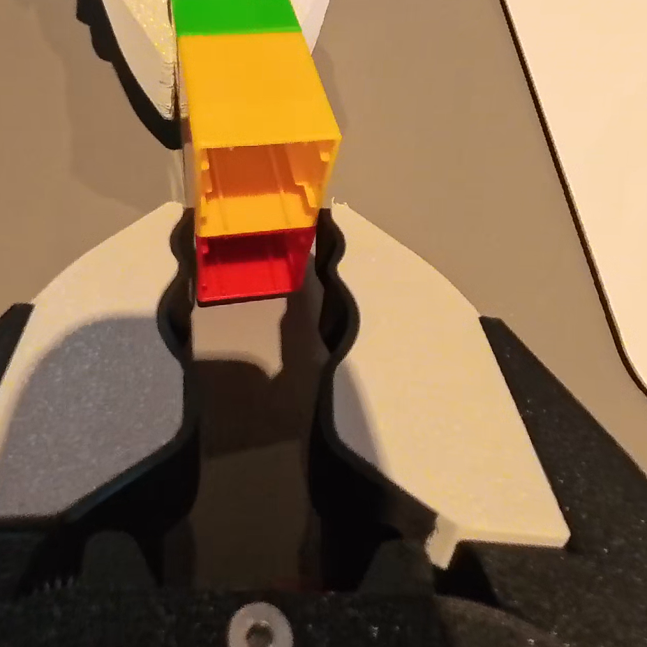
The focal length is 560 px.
**Need the farther of point x=331, y=68 and point x=440, y=419 from the camera.**
point x=331, y=68

**Depth of point x=488, y=226 minus depth of point x=285, y=165? Measure in cm.**
7.4

**Find the distance between point x=352, y=449 and the camera. Measure in cm.**
7.6

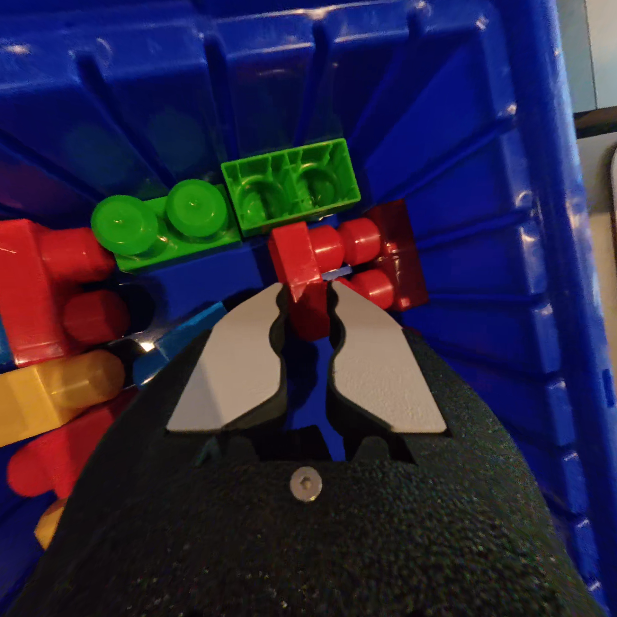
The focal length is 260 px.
**Need the farther of point x=572, y=196 and point x=409, y=277 from the camera.**
point x=409, y=277

**Find the distance between point x=566, y=89 and the camera. Measure in cm.**
8.3

